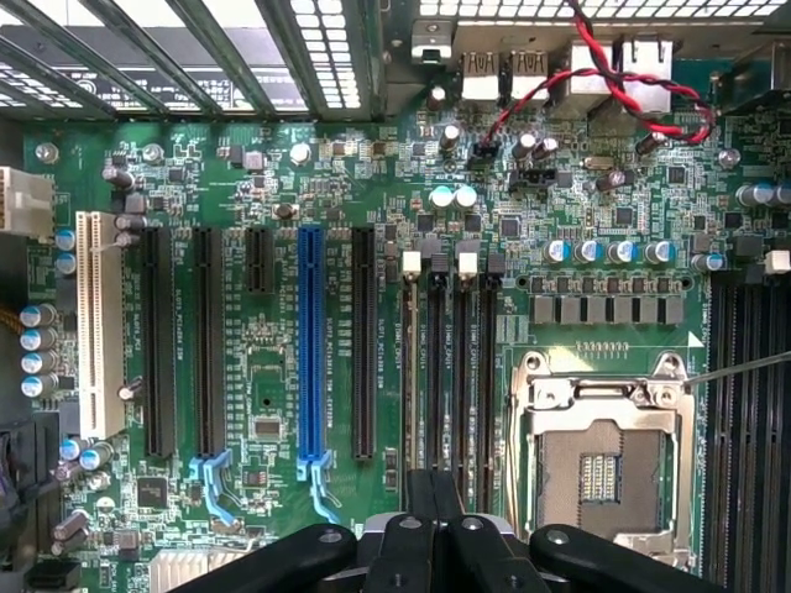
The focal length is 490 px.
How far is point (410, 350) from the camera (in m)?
0.196
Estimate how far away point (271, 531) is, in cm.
20.0
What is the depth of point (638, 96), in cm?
16.4
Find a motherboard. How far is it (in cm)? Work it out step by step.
Location: (312, 311)
Edge pixels: (30, 353), (708, 328)
Apparent size = √((708 - 30)² + (353 - 328)²) = 678 px
Physical size ≈ 27.1 cm
Distance = focal length · physical size / apparent size = 490 · 27.1 / 678 = 19.6 cm
